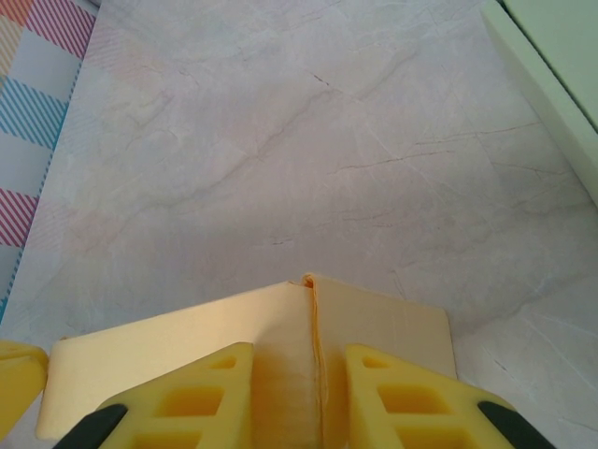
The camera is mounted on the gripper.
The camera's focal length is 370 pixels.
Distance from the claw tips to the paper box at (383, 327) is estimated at 33 mm.
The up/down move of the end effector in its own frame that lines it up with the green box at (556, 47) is 72 mm up.
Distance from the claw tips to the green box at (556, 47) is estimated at 133 mm.
